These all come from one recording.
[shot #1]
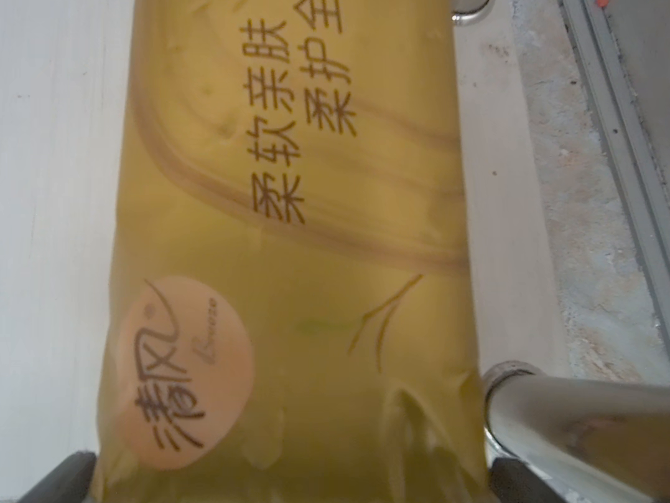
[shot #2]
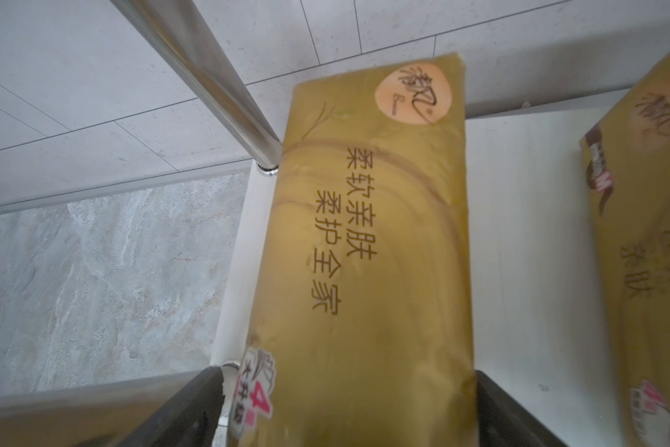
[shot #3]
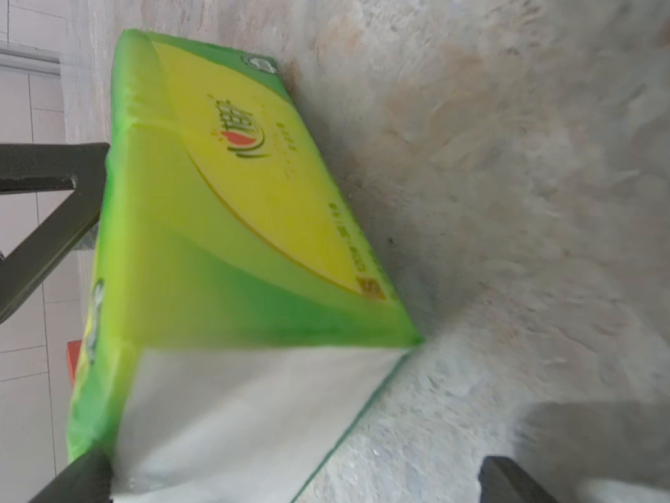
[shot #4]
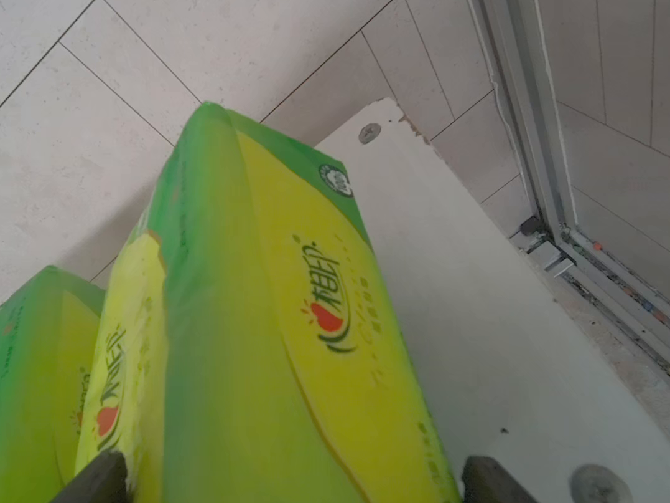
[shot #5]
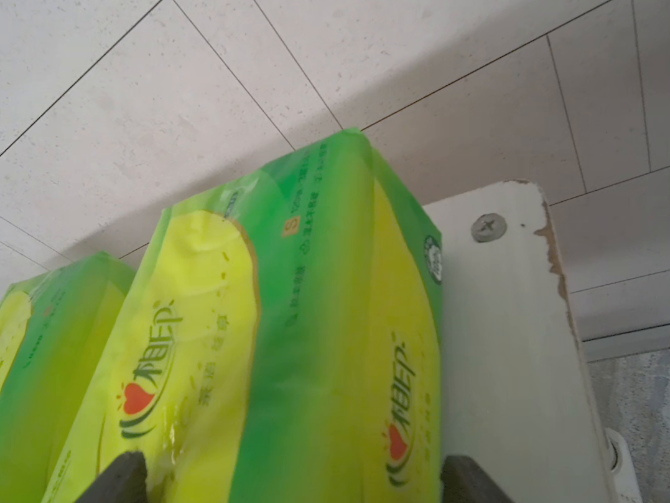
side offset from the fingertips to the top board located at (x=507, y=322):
6.8 centimeters right
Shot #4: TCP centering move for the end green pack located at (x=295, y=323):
0.0 centimeters right, 3.1 centimeters up
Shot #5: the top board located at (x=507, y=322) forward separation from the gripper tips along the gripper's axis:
4.5 centimeters
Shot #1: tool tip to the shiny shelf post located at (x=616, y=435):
7.3 centimeters
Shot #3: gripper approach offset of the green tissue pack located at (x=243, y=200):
3.5 centimeters
